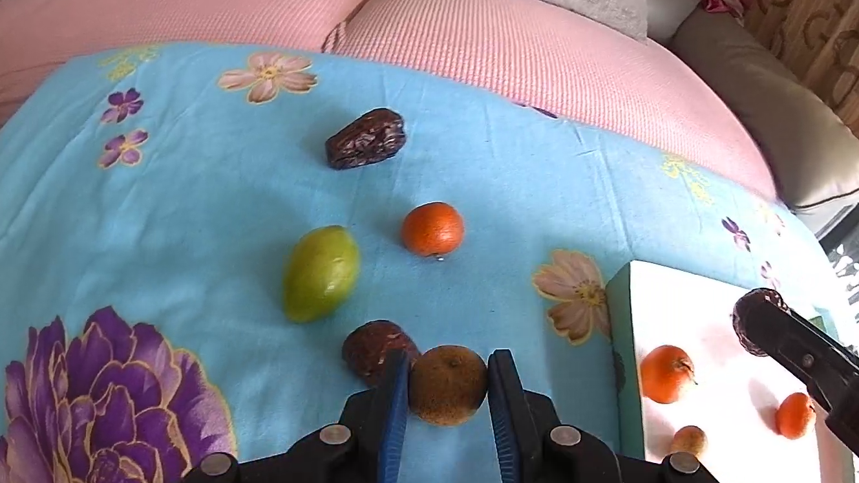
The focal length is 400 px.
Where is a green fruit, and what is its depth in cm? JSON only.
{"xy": [322, 273], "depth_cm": 18.1}
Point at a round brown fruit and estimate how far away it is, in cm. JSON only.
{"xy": [448, 397], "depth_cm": 11.1}
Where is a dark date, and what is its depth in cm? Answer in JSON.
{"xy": [372, 348], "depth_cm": 16.3}
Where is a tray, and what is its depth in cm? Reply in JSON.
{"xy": [621, 317], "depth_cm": 22.1}
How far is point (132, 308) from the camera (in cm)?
16.2
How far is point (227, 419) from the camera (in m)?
0.150
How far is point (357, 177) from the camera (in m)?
0.257
